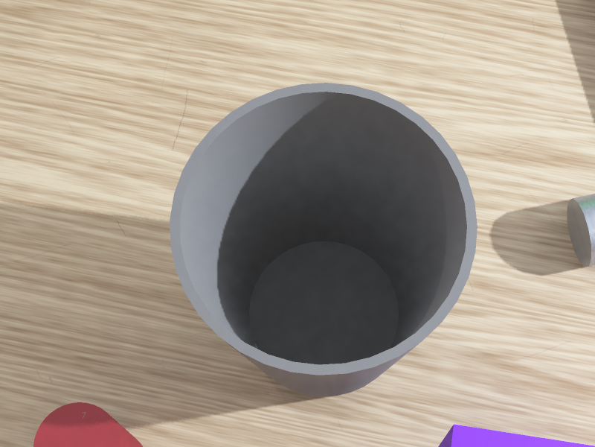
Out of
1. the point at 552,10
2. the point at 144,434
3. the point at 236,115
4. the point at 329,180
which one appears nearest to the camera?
the point at 236,115

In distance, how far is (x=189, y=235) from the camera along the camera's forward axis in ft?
1.143

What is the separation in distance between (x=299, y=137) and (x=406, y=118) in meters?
0.042

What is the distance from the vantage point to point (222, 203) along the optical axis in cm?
37.6

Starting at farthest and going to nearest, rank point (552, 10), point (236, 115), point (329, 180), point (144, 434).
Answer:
point (552, 10)
point (144, 434)
point (329, 180)
point (236, 115)

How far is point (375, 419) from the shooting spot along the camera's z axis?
1.408 feet

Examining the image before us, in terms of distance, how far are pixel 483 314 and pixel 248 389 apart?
95 millimetres

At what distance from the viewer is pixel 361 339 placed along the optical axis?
435mm

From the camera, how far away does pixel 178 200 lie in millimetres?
340

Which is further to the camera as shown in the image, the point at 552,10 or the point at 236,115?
the point at 552,10

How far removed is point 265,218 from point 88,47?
0.410 feet

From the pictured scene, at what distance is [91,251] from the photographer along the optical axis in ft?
1.486

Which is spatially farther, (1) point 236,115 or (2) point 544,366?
(2) point 544,366

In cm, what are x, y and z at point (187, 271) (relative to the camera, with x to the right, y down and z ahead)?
(-3.2, 1.4, 33.3)

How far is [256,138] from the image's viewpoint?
364 millimetres

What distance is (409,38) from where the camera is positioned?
1.572 feet

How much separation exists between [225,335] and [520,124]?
7.54 inches

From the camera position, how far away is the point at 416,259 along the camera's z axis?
40.2 cm

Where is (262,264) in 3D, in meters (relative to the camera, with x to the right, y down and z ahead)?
(-0.013, 0.015, 0.439)

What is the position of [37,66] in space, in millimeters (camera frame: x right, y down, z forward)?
(-108, -65, 479)

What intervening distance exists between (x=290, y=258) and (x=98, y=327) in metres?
0.079

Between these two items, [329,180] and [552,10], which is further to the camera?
[552,10]

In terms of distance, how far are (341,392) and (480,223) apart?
0.293 ft
